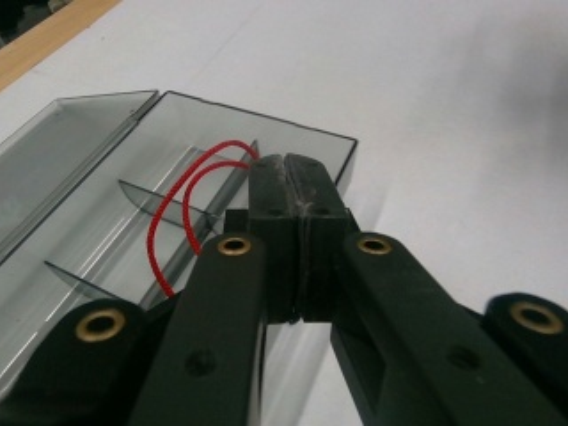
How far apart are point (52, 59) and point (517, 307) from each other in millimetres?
411

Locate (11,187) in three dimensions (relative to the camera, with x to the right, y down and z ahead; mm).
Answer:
(-186, -18, 251)

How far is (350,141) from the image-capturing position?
0.203 m

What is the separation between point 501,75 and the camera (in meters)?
0.309

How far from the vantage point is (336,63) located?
325 mm

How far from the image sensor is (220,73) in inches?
12.66

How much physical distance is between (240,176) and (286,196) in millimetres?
154

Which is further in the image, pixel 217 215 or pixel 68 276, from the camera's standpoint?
pixel 217 215

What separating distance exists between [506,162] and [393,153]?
71 millimetres

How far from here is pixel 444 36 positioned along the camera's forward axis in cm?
34.6

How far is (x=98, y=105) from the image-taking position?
30.2cm

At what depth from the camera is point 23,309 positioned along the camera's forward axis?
0.186 m

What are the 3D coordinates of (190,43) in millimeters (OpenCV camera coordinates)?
(-87, -158, 353)

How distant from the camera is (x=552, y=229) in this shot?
0.730 feet

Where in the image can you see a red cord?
(187, 196)

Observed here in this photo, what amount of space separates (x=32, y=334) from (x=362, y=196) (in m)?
0.197

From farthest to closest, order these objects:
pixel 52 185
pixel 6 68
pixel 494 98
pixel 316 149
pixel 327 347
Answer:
pixel 6 68 > pixel 494 98 > pixel 52 185 > pixel 316 149 > pixel 327 347

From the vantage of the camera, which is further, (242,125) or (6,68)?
(6,68)
